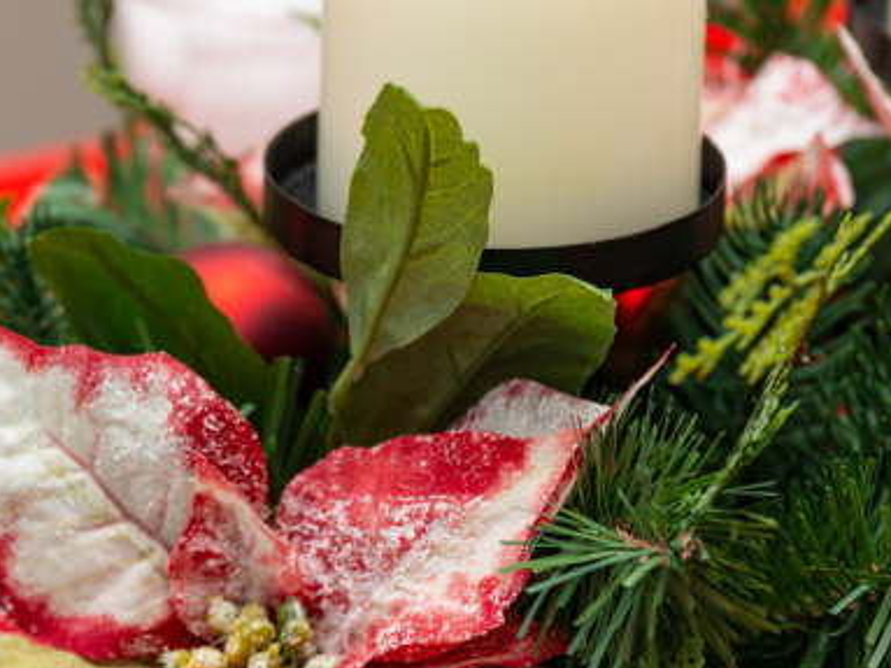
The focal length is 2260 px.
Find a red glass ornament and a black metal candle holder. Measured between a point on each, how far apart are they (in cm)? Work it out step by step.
Red glass ornament: pixel (268, 303), depth ≈ 55.7 cm
Black metal candle holder: pixel (557, 259), depth ≈ 47.8 cm
Gap across the image ≈ 6.4 cm
Depth gap = 55.7 - 47.8 = 7.9 cm
Distance = √(gap across the image² + depth gap²) = √(6.4² + 7.9²) = 10.2 cm
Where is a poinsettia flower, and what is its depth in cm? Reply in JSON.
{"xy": [196, 531], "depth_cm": 47.8}
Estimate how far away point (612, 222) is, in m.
0.484
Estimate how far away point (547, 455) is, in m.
0.452
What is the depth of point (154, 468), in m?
0.483
